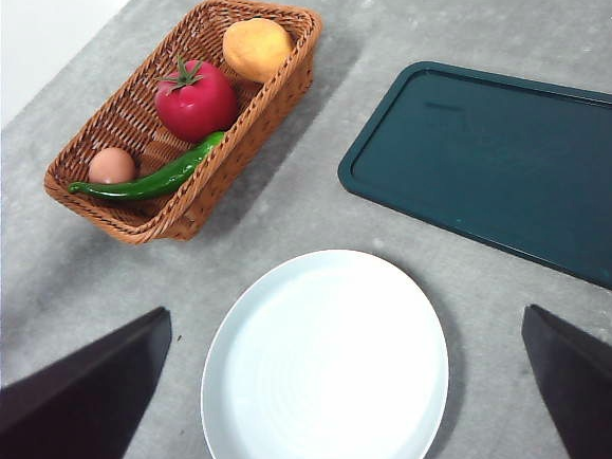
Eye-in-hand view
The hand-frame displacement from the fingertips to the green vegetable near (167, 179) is 173 millimeters to the left, 70 millimeters down and 337 millimeters forward.
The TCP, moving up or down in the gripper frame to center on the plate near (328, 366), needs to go 164 millimeters down.
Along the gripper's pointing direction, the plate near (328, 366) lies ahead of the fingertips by 180 millimeters.
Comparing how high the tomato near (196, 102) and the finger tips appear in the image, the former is higher.
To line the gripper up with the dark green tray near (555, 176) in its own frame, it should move 162 millimeters to the right and 40 millimeters down.
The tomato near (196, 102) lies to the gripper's left.
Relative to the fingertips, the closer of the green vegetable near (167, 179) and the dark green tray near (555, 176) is the dark green tray.
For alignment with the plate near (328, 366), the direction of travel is left.
